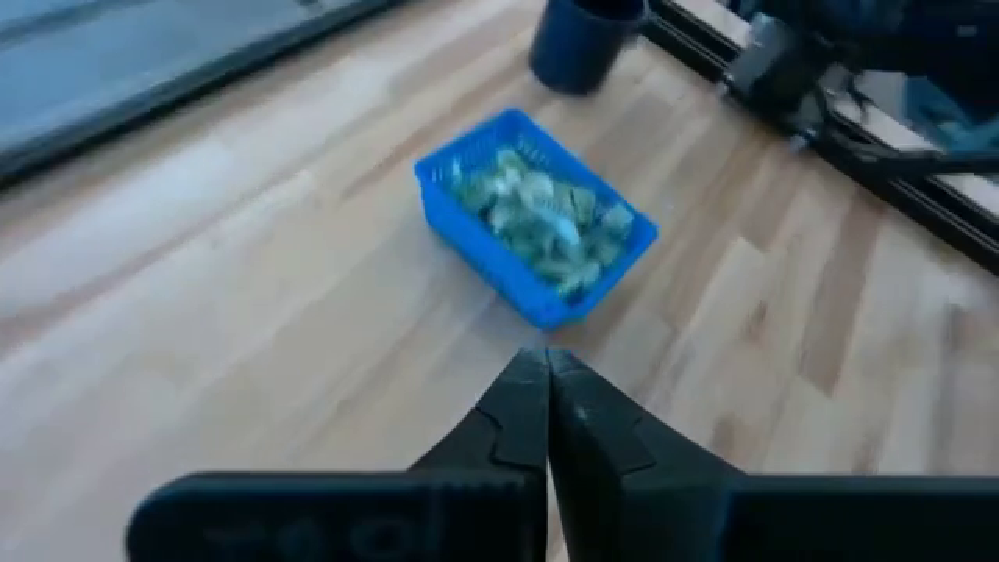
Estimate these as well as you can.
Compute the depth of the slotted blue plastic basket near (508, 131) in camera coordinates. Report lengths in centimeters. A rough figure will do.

40 cm

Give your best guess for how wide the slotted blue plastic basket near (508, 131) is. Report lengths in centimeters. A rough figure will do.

15 cm

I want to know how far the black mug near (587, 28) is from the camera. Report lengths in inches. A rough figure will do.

18 in

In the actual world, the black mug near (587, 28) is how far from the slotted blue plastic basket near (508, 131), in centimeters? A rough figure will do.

15 cm

